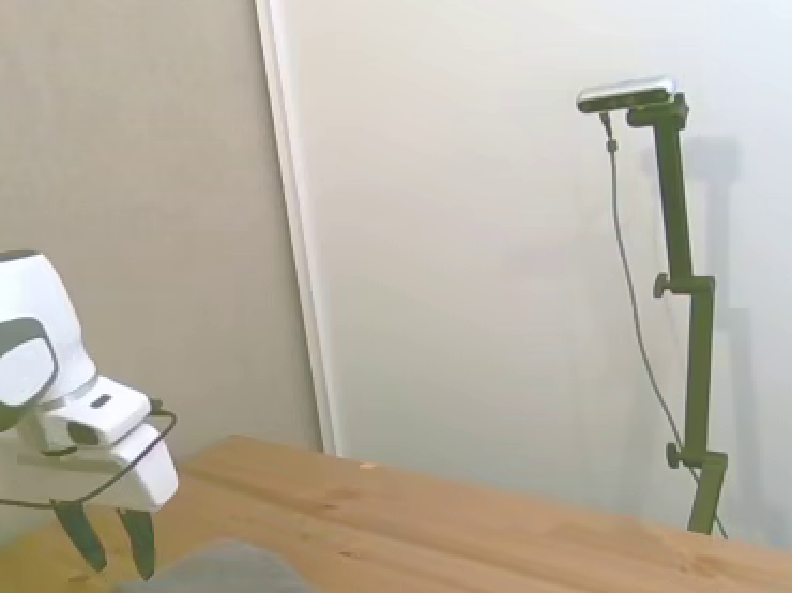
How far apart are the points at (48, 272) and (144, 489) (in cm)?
20.7
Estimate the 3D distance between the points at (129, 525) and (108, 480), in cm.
5.7
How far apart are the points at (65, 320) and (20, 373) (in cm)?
8.3
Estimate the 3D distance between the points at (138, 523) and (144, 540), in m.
0.02
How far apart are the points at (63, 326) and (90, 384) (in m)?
0.06
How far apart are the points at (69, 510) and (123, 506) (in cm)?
9.1
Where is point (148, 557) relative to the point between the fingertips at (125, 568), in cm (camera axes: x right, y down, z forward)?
3.1, -1.8, -2.9
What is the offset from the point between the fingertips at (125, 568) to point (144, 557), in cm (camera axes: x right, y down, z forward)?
2.9, -2.0, -3.5
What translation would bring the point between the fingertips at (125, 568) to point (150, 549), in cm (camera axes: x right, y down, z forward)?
3.3, -2.7, -2.8
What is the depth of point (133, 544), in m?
0.81
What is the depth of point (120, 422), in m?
0.74
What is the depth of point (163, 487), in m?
0.77
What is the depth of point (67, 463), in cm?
79.6
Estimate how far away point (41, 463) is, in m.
0.82
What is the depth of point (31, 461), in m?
0.82
